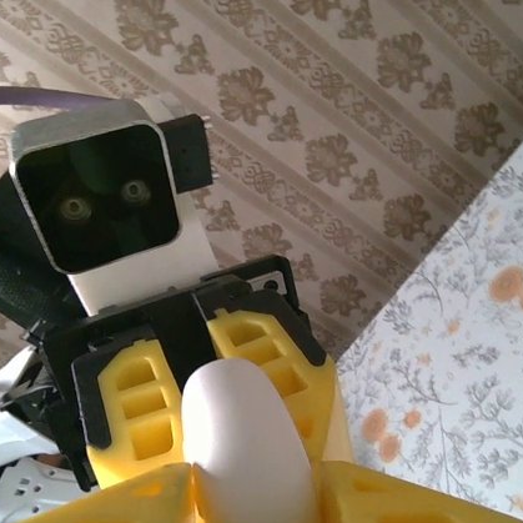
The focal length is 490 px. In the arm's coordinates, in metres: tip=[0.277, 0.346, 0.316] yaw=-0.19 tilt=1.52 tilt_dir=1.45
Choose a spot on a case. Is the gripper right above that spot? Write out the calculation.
Case: at (246, 449)
Where the gripper would land: (258, 484)
Offset right in the picture ≈ 0.010 m (as if seen from straight overhead; perspective puts the point's pixel left of the landing spot)
Offset up in the picture ≈ -0.003 m
Picture right, in the arm's axes = (cos(yaw), sin(yaw)) = (cos(-0.19), sin(-0.19)) = (0.982, -0.189)
Picture up, in the arm's axes = (-sin(yaw), cos(yaw)) = (0.189, 0.982)
Move = offset right × picture right + offset up × picture up = 0.010 × (0.982, -0.189) + (-0.003) × (0.189, 0.982) = (0.009, -0.005) m
New position = tip + move = (0.277, 0.346) + (0.009, -0.005) = (0.286, 0.341) m
Distance to move = √(0.009² + (-0.005)²) = 0.010 m
Lined up (within 0.02 m)? 0.010 < 0.02, so yes
